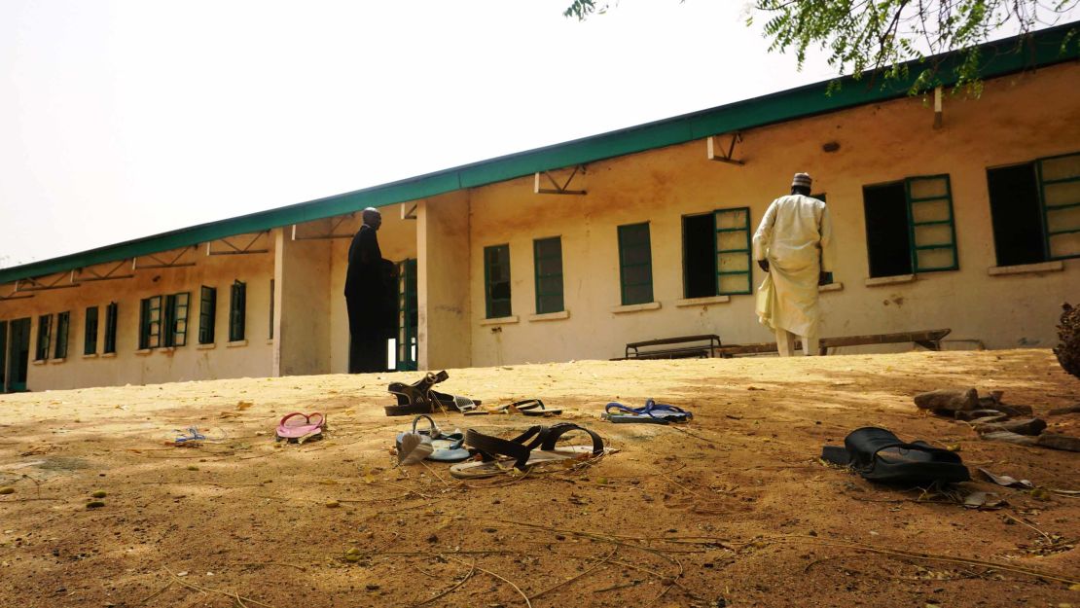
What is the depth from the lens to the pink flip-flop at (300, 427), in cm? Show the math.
Opposite edges: (276, 427), (325, 427)
True span parallel to the image plane: about 28.1 cm
Span in pixels = 325 - 276 = 49 px
Focal length: about 730 px
Distance = focal length * true span / span in pixels = 730 * 28.1 / 49 = 418.6 cm
